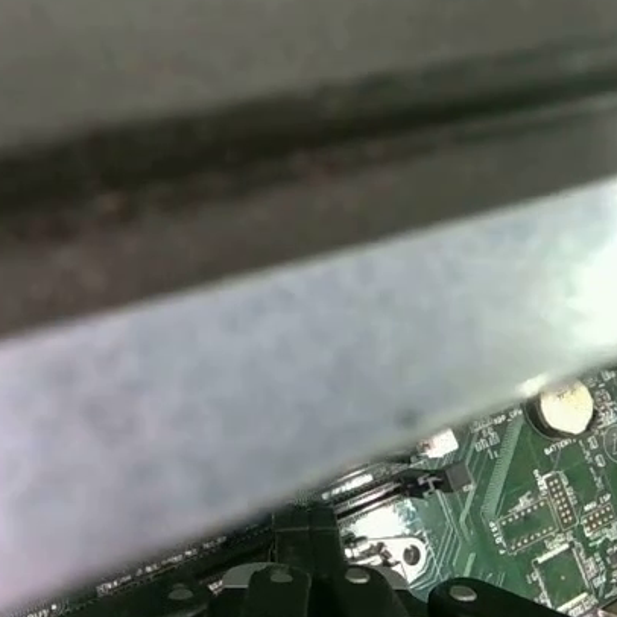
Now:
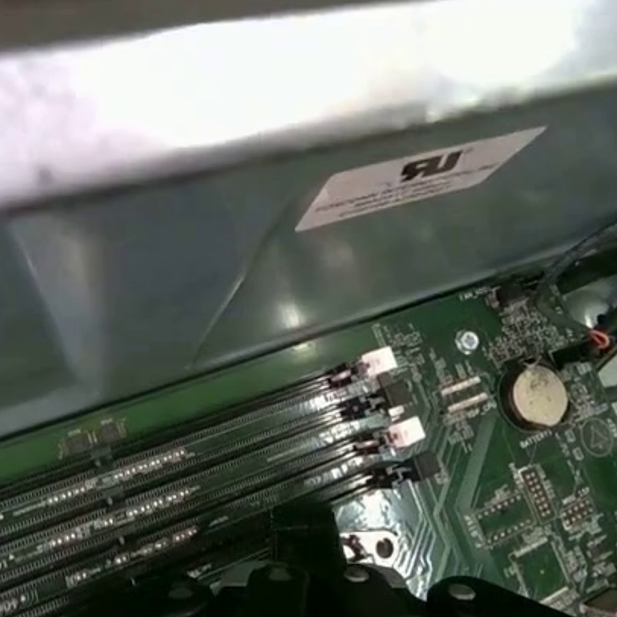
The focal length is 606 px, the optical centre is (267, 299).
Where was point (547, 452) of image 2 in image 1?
[570, 458]
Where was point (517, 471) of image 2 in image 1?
[541, 478]
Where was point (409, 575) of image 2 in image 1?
[434, 581]
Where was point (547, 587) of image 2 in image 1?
[568, 593]
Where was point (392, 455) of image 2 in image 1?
[422, 464]
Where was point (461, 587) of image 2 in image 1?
on the gripper
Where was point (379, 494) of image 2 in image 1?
[407, 502]
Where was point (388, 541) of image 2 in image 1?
[415, 548]
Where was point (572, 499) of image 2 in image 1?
[593, 505]
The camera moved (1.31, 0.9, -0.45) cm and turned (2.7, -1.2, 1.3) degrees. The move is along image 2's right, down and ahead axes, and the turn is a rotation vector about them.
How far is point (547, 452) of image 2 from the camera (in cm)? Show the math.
Same point in image 1: (570, 458)
Lens distortion: small
Without the rotation = (570, 458) rotated by (-2.7, 1.2, -1.3) degrees = (594, 484)
Disparity in x = 594 − 547 = 47 px
Pixels from centre = 594 − 267 = 327 px
Depth = (focal length × move right − pixels from centre × move ahead) / disparity = (606 × 1.31 − 327 × (-0.45)) / 47 = (793.86 − (-147.15)) / 47 = 941.01 / 47 = 20.0 cm
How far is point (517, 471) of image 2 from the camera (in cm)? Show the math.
Same point in image 1: (541, 478)
Lens distortion: small
Without the rotation = (541, 478) rotated by (-2.7, 1.2, -1.3) degrees = (565, 505)
Disparity in x = 565 − 517 = 48 px
Pixels from centre = 565 − 267 = 298 px
Depth = (focal length × move right − pixels from centre × move ahead) / disparity = (606 × 1.31 − 298 × (-0.45)) / 48 = (793.86 − (-134.1)) / 48 = 927.96 / 48 = 19.3 cm
